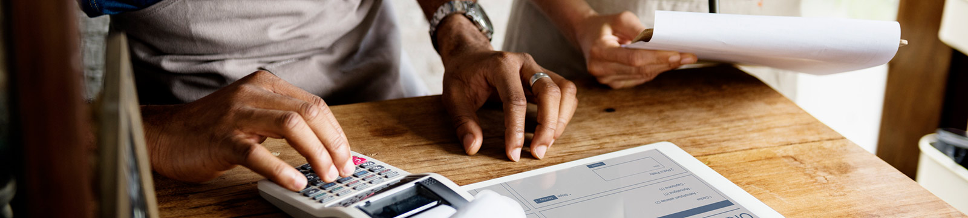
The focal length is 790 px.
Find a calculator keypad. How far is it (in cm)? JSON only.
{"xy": [345, 183], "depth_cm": 69.5}
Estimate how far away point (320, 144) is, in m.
0.700
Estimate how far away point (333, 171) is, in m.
0.700
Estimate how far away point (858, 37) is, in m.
0.777
